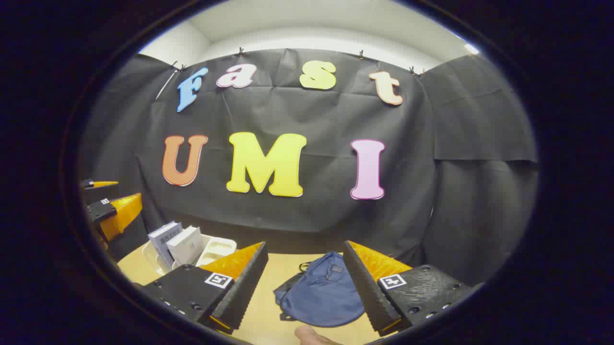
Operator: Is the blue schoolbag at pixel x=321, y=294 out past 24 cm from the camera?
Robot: Yes
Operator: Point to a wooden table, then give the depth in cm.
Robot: x=269, y=282, 50.1 cm
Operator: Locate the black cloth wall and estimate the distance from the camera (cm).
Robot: x=298, y=225, 67.9 cm
